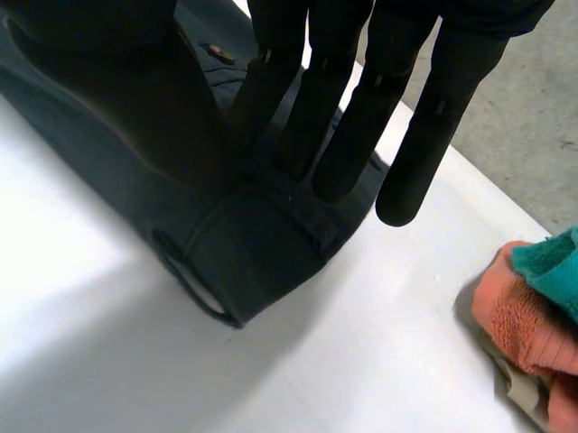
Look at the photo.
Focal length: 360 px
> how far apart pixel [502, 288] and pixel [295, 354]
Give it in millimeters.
Somewhere around 160 mm.
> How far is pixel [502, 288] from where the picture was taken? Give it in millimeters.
Somewhere near 250 mm.
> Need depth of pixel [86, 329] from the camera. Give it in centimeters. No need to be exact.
16 cm from the camera.
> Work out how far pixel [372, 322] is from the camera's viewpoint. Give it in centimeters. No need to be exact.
I'd say 23 cm.
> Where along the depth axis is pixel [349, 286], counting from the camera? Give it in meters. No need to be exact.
That's 0.24 m.
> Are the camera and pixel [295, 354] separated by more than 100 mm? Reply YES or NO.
YES
